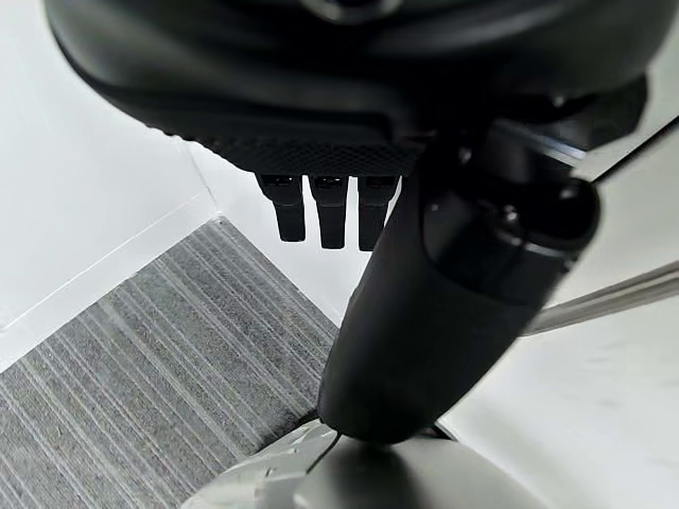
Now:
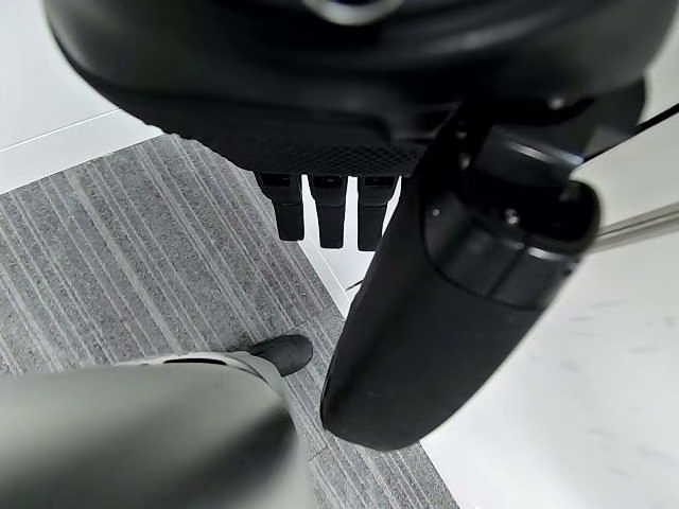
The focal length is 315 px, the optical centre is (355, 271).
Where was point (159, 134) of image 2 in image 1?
[172, 244]
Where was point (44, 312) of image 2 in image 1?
[102, 436]
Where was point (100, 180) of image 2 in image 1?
[130, 301]
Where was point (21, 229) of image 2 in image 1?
[70, 364]
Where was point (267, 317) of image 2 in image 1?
[305, 388]
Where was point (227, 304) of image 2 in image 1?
[265, 385]
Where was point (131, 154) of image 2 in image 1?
[152, 269]
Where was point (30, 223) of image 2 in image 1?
[77, 356]
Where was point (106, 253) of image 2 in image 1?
[147, 366]
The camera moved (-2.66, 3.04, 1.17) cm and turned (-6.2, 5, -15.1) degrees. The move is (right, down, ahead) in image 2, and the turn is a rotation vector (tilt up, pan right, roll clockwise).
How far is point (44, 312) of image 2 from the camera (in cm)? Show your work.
In image 1: (102, 436)
Lens distortion: small
With the camera's turn undone = (102, 436) rotated by (6.2, -5, 15.1) degrees = (32, 330)
Disparity in y = 330 - 312 = 18 px
Pixels from centre = 330 - 271 = 59 px
Depth = (focal length · move down - pixels from centre · move ahead) / disparity = (315 · 3.04 - 59 · 1.17) / 18 = (957.6 - 69.03) / 18 = 888.57 / 18 = 49.4 cm
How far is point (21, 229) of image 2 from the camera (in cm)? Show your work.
In image 1: (70, 364)
Lens distortion: small
With the camera's turn undone = (70, 364) rotated by (6.2, -5, 15.1) degrees = (9, 249)
Disparity in y = 249 - 229 = 20 px
Pixels from centre = 249 - 271 = -22 px
Depth = (focal length · move down - pixels from centre · move ahead) / disparity = (315 · 3.04 - (-22) · 1.17) / 20 = (957.6 - (-25.74)) / 20 = 983.34 / 20 = 49.2 cm
